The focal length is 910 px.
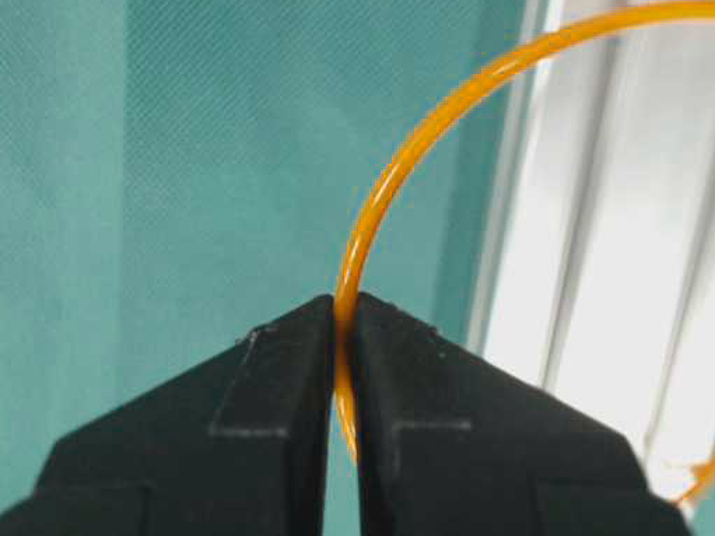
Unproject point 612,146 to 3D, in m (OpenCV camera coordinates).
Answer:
(0.059, -0.028, 0.214)

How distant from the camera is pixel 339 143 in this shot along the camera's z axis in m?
0.24

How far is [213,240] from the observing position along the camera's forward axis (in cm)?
24.9

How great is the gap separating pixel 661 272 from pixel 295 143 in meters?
0.10

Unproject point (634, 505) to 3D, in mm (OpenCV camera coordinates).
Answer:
(23, 20, 74)

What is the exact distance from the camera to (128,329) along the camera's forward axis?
0.26 meters

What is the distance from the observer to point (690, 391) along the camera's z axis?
0.774ft

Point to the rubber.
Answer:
[382, 200]

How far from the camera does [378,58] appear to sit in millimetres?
233

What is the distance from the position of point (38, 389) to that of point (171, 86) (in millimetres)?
99

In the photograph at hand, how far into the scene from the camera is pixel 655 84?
0.21 m

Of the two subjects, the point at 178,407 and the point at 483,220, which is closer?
the point at 178,407

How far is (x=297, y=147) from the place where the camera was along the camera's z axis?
9.46 inches

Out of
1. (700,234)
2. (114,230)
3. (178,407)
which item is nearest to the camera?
(178,407)

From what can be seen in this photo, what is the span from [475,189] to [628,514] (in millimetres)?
177

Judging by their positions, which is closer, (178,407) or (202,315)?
(178,407)

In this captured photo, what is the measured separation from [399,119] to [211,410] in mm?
159

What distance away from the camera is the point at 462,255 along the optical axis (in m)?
0.25
